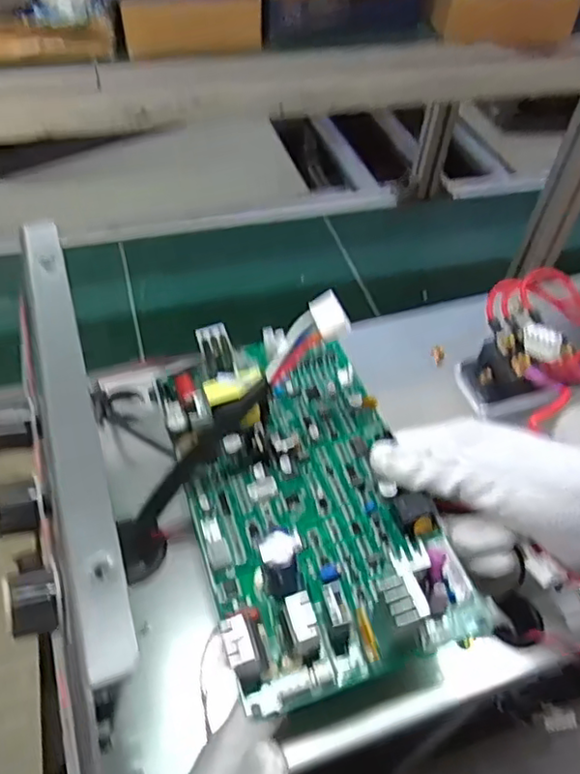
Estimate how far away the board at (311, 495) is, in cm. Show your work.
Edges: (311, 302), (480, 636)
Real size ≈ 19.6 cm
Size in the image = √((480 - 311)² + (636 - 302)²) = 374 px
Focal length ≈ 620 px
Depth = focal length × real size / size in the image = 620 × 19.6 / 374 = 32.5 cm
